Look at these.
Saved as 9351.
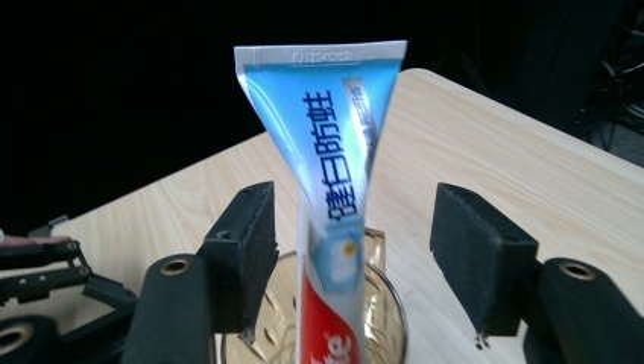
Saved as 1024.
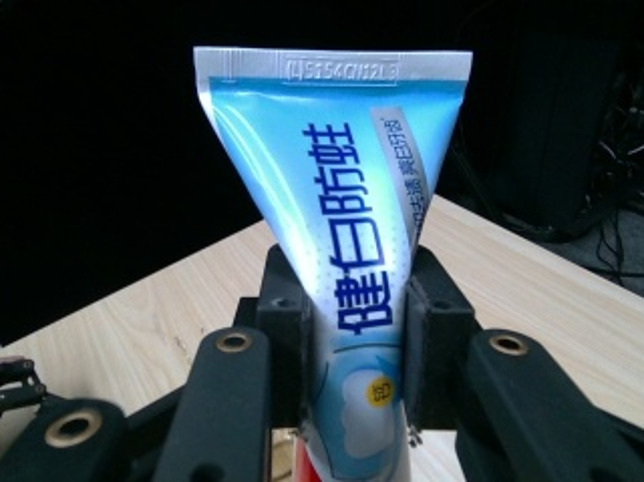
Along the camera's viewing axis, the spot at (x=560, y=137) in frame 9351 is 32.9 cm out.
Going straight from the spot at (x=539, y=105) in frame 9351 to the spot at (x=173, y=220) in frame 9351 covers 123.5 cm.
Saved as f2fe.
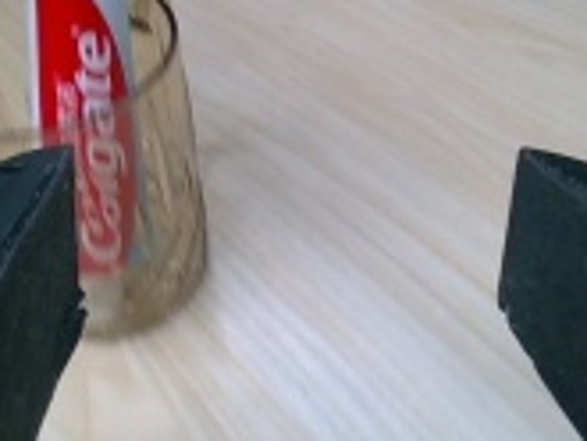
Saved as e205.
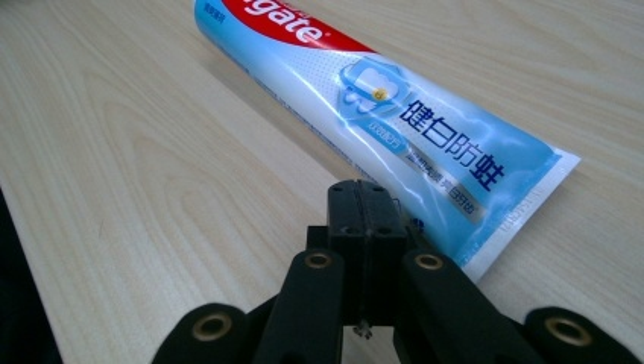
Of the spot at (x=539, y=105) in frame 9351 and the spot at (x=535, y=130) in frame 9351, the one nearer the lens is the spot at (x=535, y=130) in frame 9351.
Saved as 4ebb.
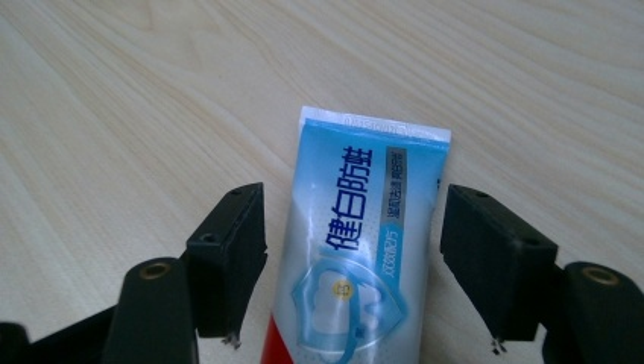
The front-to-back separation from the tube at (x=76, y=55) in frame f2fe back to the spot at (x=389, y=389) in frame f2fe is 5.1 cm.
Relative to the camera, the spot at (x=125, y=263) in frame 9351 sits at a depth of 30.6 cm.
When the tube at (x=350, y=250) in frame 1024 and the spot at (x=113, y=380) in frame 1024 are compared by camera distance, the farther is the spot at (x=113, y=380) in frame 1024.
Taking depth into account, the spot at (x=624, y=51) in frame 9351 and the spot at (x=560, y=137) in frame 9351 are 112.9 cm apart.
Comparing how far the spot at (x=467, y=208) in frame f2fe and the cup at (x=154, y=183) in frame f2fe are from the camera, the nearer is the cup at (x=154, y=183) in frame f2fe.
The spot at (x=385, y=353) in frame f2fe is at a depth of 26.1 cm.
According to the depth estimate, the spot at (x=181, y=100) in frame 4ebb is 15.3 cm from the camera.
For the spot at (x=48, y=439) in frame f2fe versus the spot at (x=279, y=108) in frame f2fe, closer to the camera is the spot at (x=48, y=439) in frame f2fe.
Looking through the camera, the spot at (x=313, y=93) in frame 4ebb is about 15.0 cm away.
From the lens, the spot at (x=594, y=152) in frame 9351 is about 30.8 cm away.
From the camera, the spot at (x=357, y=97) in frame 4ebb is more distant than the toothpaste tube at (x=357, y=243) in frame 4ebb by 4.7 cm.
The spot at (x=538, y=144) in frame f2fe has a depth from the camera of 31.8 cm.
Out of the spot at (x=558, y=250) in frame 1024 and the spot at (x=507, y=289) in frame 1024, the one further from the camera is the spot at (x=558, y=250) in frame 1024.
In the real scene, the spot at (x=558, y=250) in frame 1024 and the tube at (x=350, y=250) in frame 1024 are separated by 144.4 cm, point to point.
